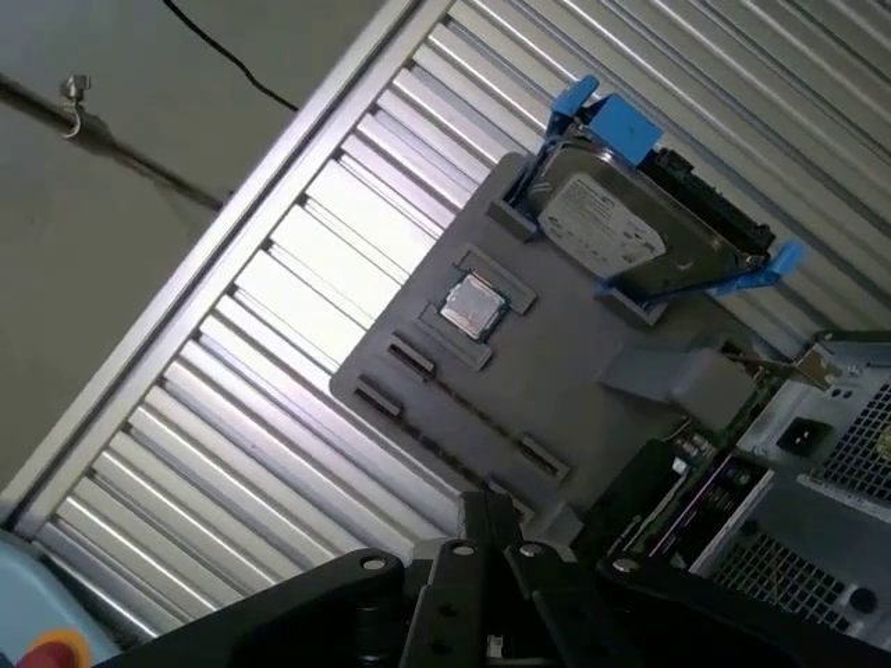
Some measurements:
[request] Does the square CPU chip have a width larger than 0.056 m?
[reply] Nope
[request] I'd like the distance from the camera to the square CPU chip. Measure in m. A rough figure will do. Just the number.
[reply] 0.36
